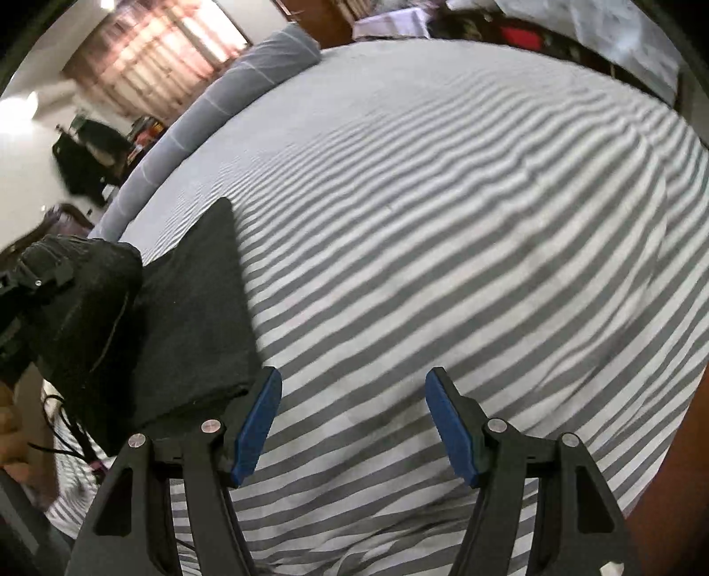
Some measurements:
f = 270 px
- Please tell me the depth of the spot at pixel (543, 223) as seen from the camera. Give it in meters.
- 0.120 meters
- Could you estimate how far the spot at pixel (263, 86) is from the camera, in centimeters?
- 71.6 centimeters
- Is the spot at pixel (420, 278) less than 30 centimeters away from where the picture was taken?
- Yes
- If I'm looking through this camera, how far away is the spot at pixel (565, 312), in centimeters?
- 10.0 centimeters
